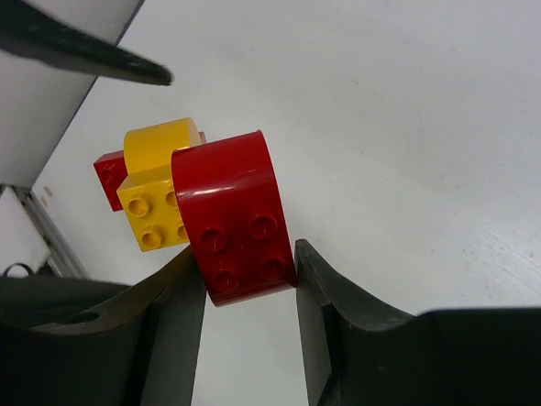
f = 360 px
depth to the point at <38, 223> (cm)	60.1
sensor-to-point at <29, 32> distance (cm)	11.6
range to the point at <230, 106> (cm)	45.8
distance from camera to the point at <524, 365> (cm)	3.1
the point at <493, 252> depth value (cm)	30.9
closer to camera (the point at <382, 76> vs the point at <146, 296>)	point at <146, 296>
